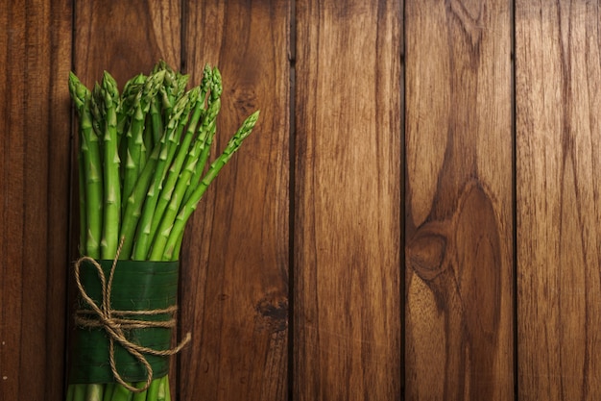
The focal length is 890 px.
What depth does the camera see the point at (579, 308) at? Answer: 74.0 centimeters
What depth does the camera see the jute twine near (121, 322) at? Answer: 62.8 centimeters
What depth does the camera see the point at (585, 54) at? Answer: 75.3 centimeters
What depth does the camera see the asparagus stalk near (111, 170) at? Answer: 64.6 centimeters
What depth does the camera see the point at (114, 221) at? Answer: 64.5 centimeters
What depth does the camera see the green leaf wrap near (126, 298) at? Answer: 63.1 centimeters
